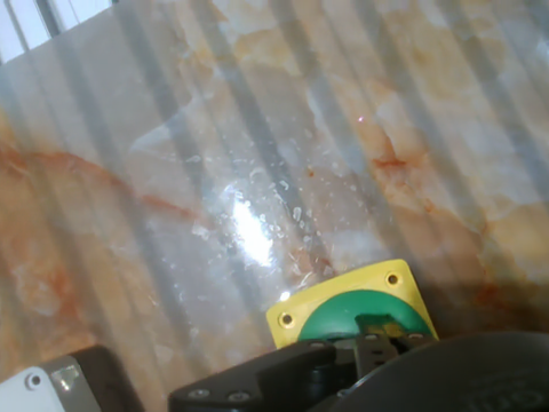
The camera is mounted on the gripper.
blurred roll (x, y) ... not in the image
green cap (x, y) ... (356, 311)
